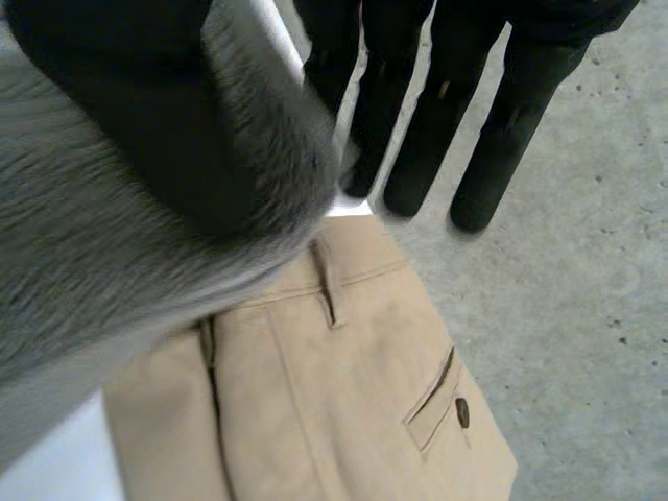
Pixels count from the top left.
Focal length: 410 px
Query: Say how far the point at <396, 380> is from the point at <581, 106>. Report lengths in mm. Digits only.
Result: 404
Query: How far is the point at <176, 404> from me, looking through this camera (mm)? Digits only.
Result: 137
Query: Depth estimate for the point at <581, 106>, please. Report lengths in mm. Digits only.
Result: 433
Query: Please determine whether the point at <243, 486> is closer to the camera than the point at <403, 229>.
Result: yes
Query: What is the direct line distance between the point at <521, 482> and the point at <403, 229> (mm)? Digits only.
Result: 382
